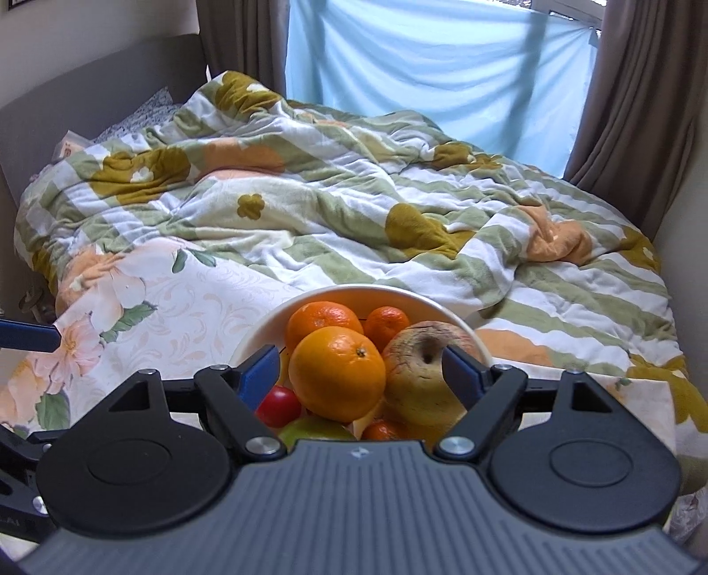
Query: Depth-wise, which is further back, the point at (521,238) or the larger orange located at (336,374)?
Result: the point at (521,238)
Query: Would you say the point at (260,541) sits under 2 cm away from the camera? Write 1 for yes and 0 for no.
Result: 0
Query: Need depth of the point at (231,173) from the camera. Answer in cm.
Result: 75.4 cm
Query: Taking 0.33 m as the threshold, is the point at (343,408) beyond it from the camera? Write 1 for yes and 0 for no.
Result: 0
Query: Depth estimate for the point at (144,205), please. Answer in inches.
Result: 28.9 in
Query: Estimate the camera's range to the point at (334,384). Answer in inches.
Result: 6.7 in
